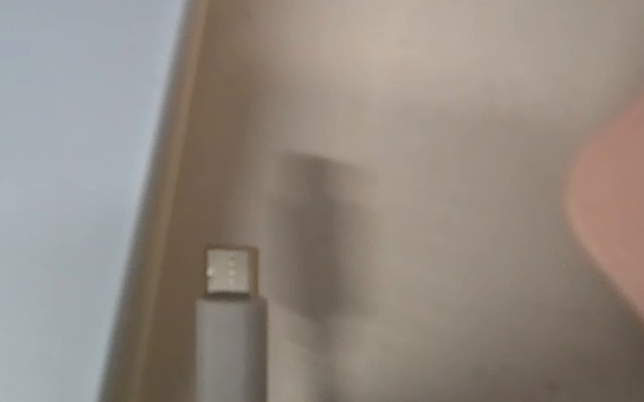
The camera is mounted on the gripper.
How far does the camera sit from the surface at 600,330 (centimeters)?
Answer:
7.9 centimeters
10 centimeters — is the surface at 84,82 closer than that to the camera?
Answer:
yes
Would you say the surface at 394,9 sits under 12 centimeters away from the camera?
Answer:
yes
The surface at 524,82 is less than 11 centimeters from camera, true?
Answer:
yes
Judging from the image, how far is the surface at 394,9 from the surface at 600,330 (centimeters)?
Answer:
5.1 centimeters
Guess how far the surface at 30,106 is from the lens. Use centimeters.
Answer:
7.3 centimeters
